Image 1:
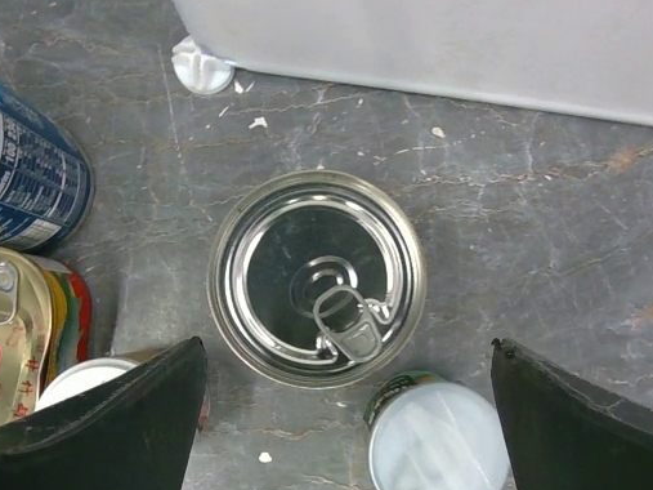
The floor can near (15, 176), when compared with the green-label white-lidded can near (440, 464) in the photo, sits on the left.
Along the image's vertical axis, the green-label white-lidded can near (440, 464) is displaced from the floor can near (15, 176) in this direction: down.
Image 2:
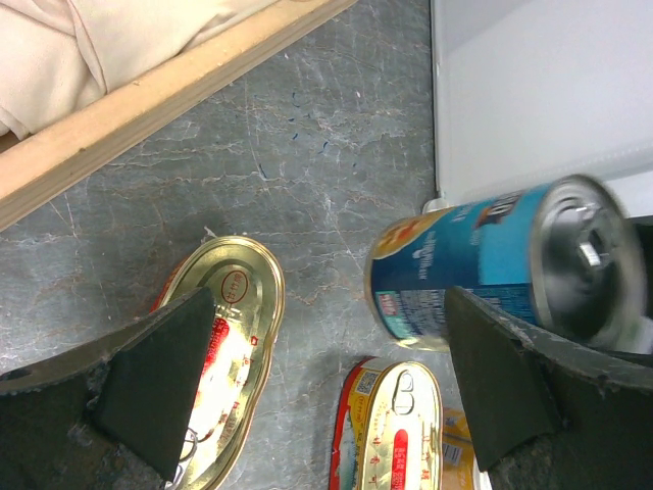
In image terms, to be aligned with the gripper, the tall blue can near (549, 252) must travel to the left.
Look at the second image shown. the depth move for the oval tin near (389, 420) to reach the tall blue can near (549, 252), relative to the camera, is closer
